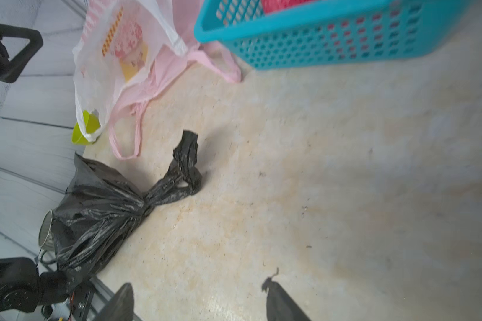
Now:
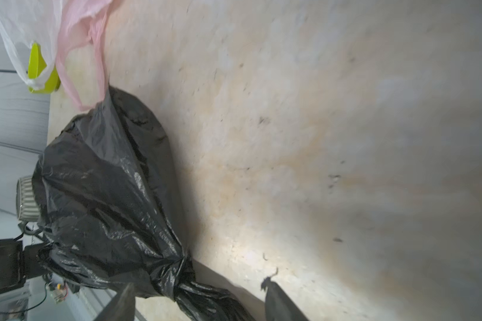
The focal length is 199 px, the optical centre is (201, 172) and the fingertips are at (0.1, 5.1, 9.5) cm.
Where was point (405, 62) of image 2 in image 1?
[335, 149]
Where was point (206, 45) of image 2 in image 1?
[225, 127]
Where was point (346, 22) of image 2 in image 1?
[305, 126]
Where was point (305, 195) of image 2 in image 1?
[288, 220]
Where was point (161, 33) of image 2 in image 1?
[193, 116]
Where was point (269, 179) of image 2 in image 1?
[265, 210]
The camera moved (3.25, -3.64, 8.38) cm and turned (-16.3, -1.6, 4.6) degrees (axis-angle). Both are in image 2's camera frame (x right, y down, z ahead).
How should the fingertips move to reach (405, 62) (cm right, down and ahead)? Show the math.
Same point in image 1: (335, 149)
Lens distortion: small
Without the rotation = (335, 149) rotated by (16.3, 1.6, -4.6) degrees = (351, 74)
Shift in x = 351 - 405 = -54 px
Pixels from centre = 351 - 201 = 150 px
Depth = (focal length * move right - pixels from centre * move ahead) / shift = (199 * 3.25 - 150 * 8.38) / (-54) = (646.75 - 1257) / (-54) = -610.25 / (-54) = 11.3 cm
Right of the camera ≈ 11.6 cm
Down from the camera ≈ -5.8 cm
From the fingertips = (right, down, depth) - fingertips = (11.6, -5.8, 11.3) - (0.1, 5.1, 9.5) = (11.5, -10.9, 1.8) cm
Between the fingers? no
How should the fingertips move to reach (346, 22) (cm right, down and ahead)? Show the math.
Same point in image 1: (305, 126)
Lens distortion: small, but non-square pixels can throw off triangulation
Depth by eye ≈ 12.1 cm
Right of the camera ≈ 8.9 cm
Down from the camera ≈ -8.5 cm
From the fingertips = (right, down, depth) - fingertips = (8.9, -8.5, 12.1) - (0.1, 5.1, 9.5) = (8.8, -13.6, 2.6) cm
Between the fingers? no
